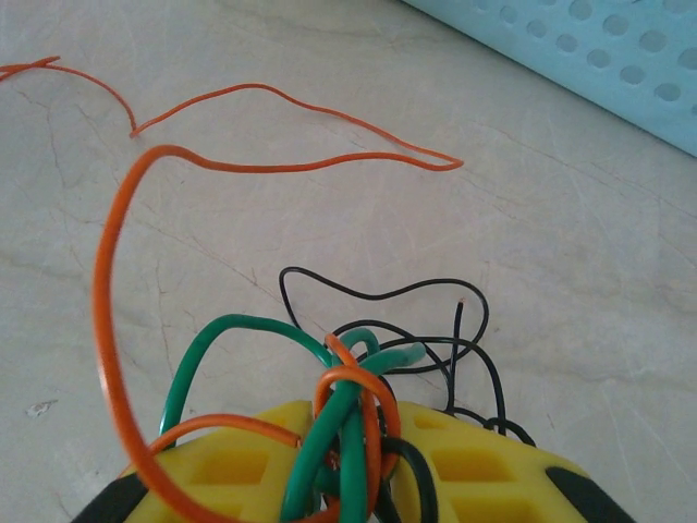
Q1. What is the distance between the camera and the spot at x=102, y=146, in millimetres?
A1. 214 millimeters.

Q2. What is the distance between the camera and the spot at x=381, y=250, in millimetres?
A2. 174 millimeters.

Q3. What is the distance between the camera and the spot at x=517, y=430, in millimetres?
A3. 139 millimeters.

Q4. What is the distance between the camera and the spot at x=102, y=45, in millimetres?
A4. 250 millimeters.

Q5. What is the distance between the camera and the spot at x=100, y=105, in millimetres?
A5. 228 millimeters.

Q6. What is the distance between the camera and the spot at x=442, y=316, in millimetres?
A6. 159 millimeters.

Q7. I want to know how far the spot at x=313, y=298 is from the camera. (in millimetres)
A7. 167 millimeters.

